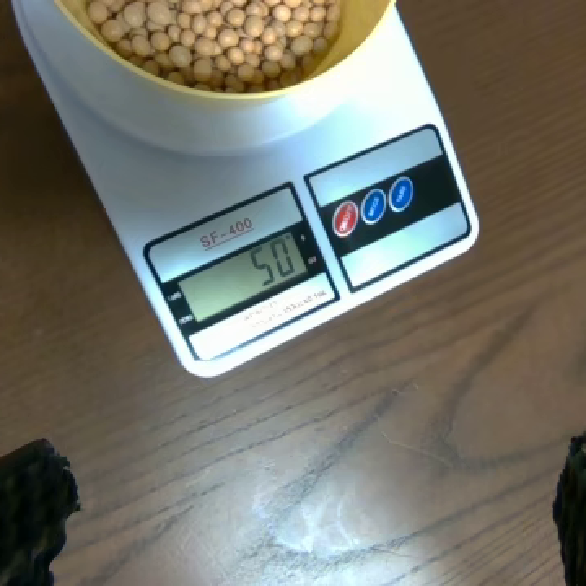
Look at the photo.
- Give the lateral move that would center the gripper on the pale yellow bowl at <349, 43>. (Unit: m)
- 0.011 meters to the right.
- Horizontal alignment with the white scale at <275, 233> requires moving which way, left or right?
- Left.
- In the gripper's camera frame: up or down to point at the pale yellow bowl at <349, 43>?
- Up.
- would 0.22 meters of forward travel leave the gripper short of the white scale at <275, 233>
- No.
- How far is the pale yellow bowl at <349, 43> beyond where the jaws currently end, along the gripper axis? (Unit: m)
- Around 0.128 meters.
